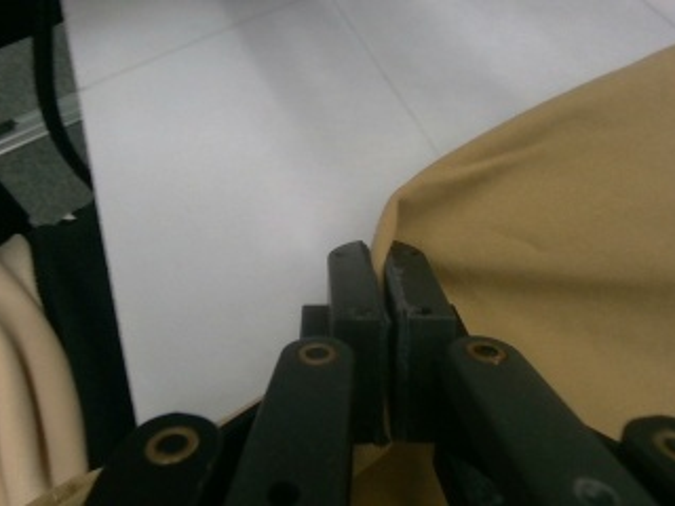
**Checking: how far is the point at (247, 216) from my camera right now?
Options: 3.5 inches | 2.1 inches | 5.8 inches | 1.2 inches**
5.8 inches

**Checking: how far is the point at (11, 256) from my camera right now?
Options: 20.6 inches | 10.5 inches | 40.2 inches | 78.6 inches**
10.5 inches

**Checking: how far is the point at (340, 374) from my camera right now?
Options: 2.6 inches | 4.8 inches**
2.6 inches

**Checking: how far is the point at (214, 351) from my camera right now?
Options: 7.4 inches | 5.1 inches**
5.1 inches

